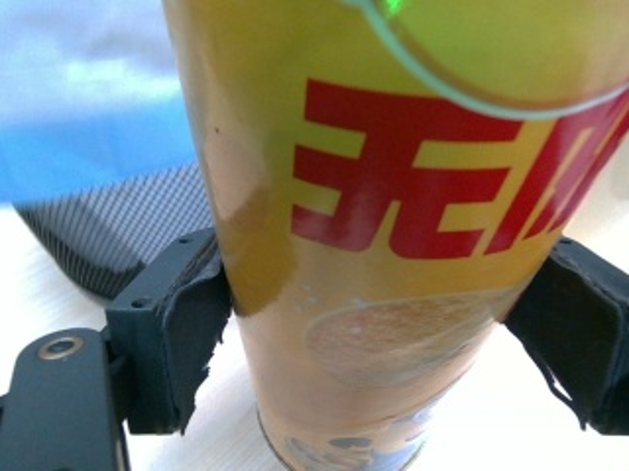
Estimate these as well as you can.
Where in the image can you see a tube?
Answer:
column 390, row 244
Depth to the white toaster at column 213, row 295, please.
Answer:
I can't find the white toaster in this picture.
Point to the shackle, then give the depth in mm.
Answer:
I can't tell, because I don't see any shackle.
